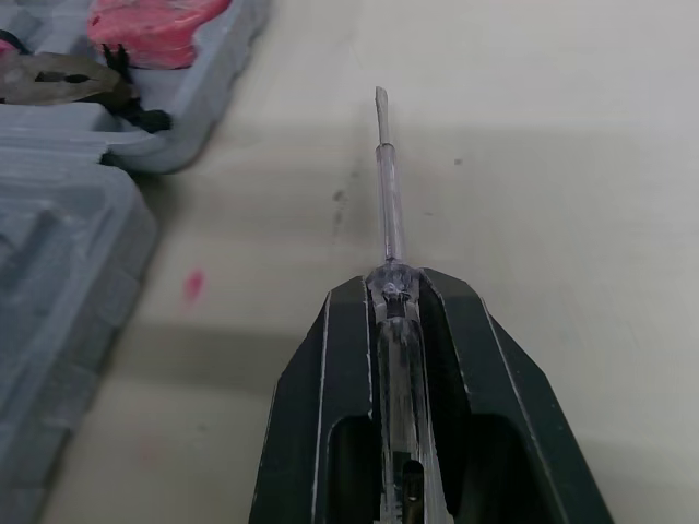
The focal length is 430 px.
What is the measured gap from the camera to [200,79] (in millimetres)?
138

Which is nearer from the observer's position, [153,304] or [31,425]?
[31,425]

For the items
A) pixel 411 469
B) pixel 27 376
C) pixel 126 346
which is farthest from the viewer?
pixel 126 346

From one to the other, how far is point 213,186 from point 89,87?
54 mm

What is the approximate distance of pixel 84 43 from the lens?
166 millimetres

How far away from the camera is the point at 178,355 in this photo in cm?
11.4

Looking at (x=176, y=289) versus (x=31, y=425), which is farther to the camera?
(x=176, y=289)

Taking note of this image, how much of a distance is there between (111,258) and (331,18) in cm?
14.0

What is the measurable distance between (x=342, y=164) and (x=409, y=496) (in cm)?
10.1

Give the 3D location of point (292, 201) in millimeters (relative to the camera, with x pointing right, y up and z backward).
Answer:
(-18, 20, -137)

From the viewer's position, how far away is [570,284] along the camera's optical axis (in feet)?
0.373

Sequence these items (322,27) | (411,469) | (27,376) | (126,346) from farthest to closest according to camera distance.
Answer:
(322,27) > (126,346) > (27,376) > (411,469)

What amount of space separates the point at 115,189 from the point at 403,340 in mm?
87

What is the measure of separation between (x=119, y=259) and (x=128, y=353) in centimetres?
2.6

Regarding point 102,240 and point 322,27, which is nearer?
point 102,240

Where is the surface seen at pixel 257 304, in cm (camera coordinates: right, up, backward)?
(-2.6, -1.1, -12.0)

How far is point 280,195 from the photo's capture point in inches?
5.44

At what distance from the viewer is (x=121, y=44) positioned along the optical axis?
0.515 feet

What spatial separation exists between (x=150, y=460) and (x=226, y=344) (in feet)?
0.106

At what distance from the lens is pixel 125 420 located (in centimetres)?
10.6

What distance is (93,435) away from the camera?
10.5 centimetres

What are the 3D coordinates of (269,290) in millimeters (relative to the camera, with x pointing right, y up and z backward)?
(-23, -8, -122)

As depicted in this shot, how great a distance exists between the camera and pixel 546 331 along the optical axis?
10.8cm
